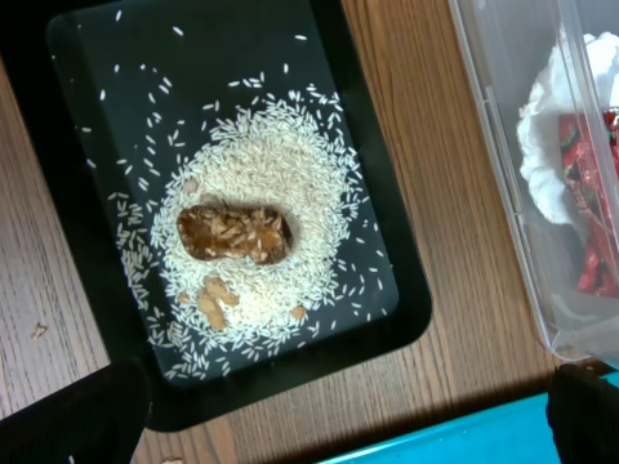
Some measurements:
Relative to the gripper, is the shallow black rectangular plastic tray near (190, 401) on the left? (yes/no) Yes.
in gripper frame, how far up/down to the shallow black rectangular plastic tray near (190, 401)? Down by 142mm.
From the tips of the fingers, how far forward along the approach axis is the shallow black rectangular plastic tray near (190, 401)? Roughly 121mm.
